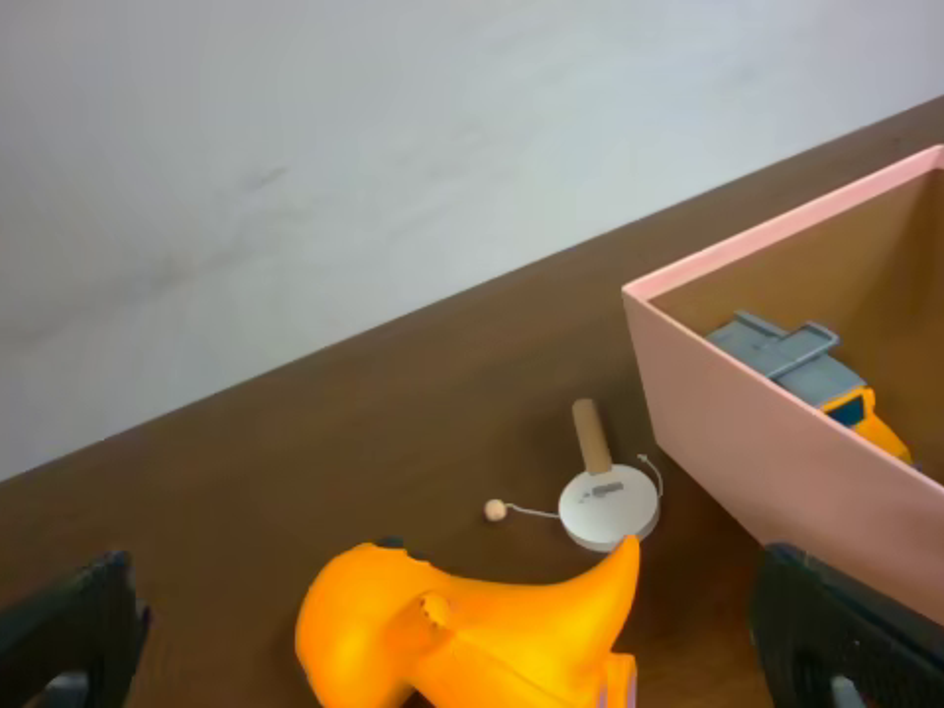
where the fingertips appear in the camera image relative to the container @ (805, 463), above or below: Below
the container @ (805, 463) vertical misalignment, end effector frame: Down 0.060 m
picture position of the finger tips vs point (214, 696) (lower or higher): Higher
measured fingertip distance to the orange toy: 0.148 m
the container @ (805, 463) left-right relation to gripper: Right
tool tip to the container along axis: 0.113 m
